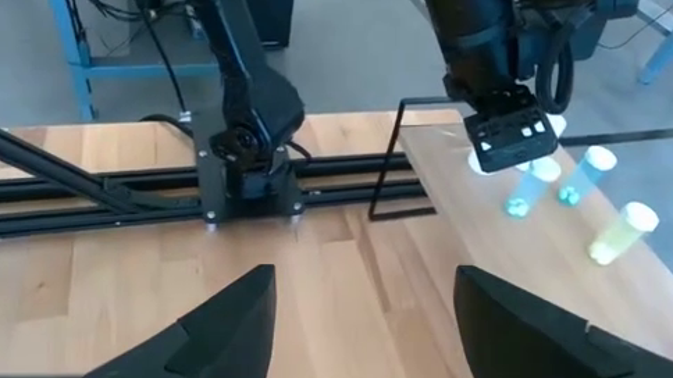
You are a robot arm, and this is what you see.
In the gripper's forward direction, the gap from the tips to the white cap located at x=636, y=213 measures 25.5 centimetres.
From the hand's current position, the white cap located at x=636, y=213 is to the right.
